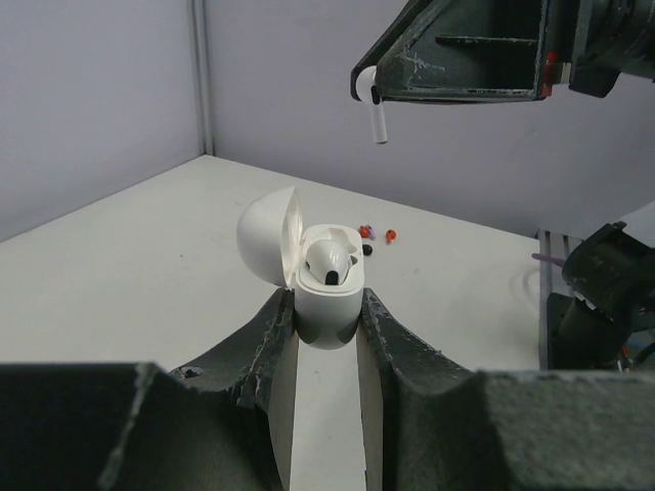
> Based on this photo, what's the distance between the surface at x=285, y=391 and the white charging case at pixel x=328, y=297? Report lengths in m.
Somewhere around 0.027 metres.
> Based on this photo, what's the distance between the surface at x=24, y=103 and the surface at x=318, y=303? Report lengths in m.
Somewhere around 0.655 metres.
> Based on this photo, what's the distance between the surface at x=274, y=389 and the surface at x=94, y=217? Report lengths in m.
Somewhere around 0.658 metres.
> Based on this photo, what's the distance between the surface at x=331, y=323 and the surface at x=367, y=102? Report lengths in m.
Somewhere around 0.103 metres.
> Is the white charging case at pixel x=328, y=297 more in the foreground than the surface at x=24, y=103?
yes
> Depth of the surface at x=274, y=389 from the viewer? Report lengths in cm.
Roughly 8.5 centimetres from the viewpoint.
